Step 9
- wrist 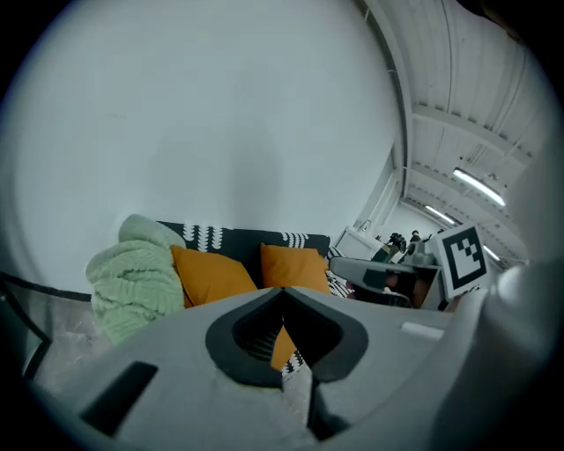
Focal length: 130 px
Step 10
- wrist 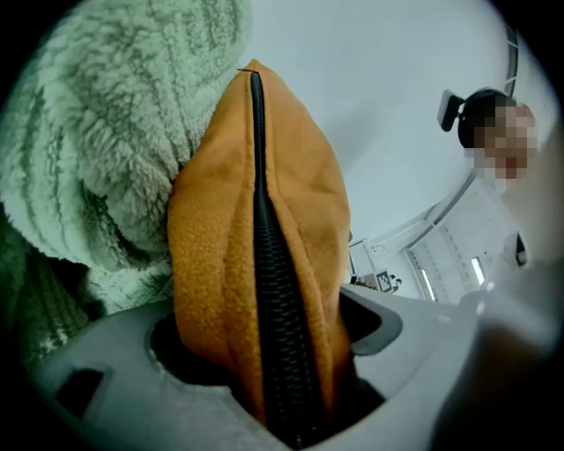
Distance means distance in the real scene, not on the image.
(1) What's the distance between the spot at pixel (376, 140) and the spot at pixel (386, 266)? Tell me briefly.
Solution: They're about 5537 mm apart.
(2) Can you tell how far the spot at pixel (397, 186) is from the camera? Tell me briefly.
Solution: It's 759 mm away.
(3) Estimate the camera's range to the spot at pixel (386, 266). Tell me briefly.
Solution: Estimated at 4222 mm.
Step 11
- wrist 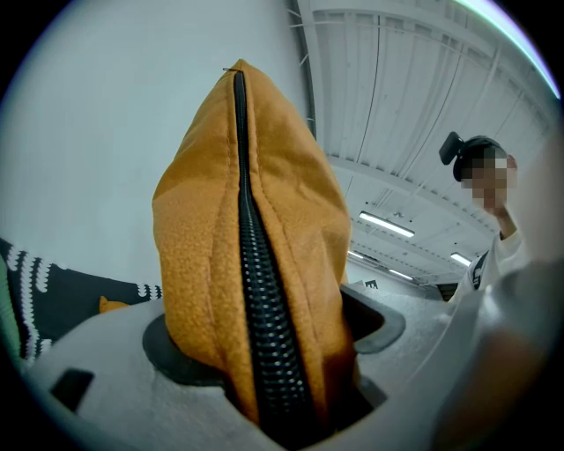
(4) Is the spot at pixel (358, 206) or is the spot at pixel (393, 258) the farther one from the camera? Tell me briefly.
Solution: The farther one is the spot at pixel (393, 258).
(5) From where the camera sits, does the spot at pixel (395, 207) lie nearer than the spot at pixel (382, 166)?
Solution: no
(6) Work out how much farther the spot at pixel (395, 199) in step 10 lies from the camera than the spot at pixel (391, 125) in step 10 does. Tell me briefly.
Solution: Something like 495 mm.
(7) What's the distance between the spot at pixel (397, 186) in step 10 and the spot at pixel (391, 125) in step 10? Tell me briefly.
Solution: Somewhere around 523 mm.
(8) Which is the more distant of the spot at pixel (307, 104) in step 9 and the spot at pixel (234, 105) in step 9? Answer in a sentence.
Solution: The more distant is the spot at pixel (307, 104) in step 9.
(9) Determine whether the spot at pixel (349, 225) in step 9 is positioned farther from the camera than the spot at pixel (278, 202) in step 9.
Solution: yes
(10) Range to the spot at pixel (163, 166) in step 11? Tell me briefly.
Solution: I'd estimate 441 mm.
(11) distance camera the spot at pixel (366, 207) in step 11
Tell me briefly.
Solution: Depth: 2669 mm.
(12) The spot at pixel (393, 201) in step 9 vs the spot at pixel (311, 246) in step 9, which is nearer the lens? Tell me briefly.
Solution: The spot at pixel (311, 246) in step 9 is nearer.
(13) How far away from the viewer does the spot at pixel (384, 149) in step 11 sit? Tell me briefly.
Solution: It's roughly 1402 mm from the lens.
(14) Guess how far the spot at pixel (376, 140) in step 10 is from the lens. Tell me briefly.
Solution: 465 mm or so.
